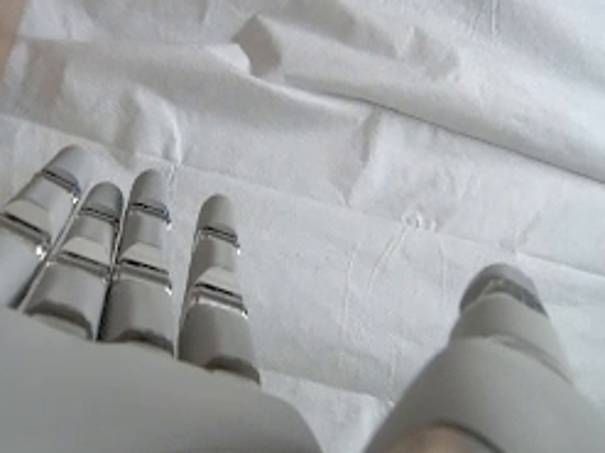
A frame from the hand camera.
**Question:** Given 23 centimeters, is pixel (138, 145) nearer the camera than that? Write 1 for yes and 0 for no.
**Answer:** 0

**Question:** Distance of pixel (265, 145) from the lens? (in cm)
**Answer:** Approximately 61.5 centimeters.

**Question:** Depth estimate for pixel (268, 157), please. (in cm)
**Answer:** Approximately 61.6 centimeters.

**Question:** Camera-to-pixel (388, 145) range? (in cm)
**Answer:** Approximately 66.7 centimeters.

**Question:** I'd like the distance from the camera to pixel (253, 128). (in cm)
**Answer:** Approximately 60.8 centimeters.

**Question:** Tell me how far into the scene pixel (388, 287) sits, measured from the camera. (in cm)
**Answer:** Approximately 64.4 centimeters.

